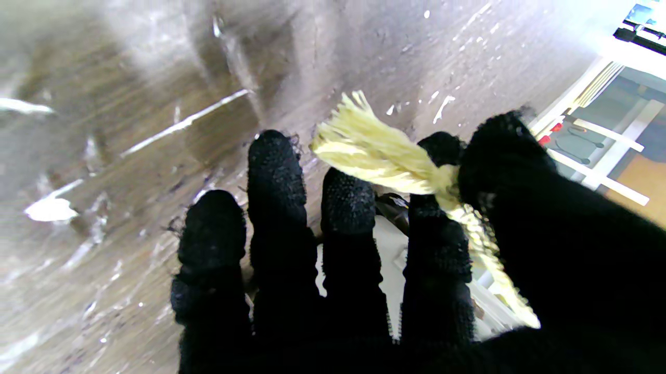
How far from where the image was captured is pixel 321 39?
5.19 inches

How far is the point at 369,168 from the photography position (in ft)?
0.31

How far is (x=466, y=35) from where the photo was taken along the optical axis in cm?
20.8

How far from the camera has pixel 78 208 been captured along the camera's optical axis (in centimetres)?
10.6

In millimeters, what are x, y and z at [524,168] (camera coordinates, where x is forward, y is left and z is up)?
(66, -45, 6)

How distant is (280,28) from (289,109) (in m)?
0.04

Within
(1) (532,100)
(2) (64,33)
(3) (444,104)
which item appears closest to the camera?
(2) (64,33)

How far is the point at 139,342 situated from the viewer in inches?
7.32

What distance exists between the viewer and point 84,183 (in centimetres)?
10.2

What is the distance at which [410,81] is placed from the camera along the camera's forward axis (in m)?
0.20

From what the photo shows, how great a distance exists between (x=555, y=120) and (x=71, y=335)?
0.79m

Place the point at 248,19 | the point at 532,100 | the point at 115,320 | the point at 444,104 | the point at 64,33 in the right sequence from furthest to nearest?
the point at 532,100 > the point at 444,104 > the point at 115,320 > the point at 248,19 > the point at 64,33

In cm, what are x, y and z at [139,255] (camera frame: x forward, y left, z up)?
(14.1, 9.5, -3.2)

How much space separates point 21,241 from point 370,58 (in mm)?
173

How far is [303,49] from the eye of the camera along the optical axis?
0.13 metres

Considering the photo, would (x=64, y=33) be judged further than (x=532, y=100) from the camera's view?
No

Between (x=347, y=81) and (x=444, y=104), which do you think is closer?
(x=347, y=81)

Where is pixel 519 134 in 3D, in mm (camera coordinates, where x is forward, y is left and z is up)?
(72, -48, 15)

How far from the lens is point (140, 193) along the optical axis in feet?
0.39

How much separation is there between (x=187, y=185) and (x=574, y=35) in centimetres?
52.3

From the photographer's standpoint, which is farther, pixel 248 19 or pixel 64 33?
pixel 248 19

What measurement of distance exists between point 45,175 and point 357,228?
4.16 inches

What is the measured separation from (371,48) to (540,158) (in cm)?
11.6
